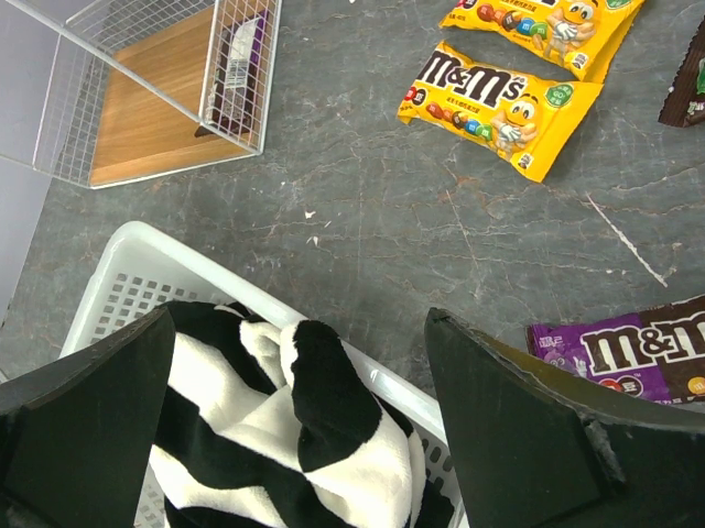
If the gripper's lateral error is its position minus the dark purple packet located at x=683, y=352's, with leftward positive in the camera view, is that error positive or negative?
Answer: positive
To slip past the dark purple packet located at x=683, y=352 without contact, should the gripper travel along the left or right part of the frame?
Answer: left
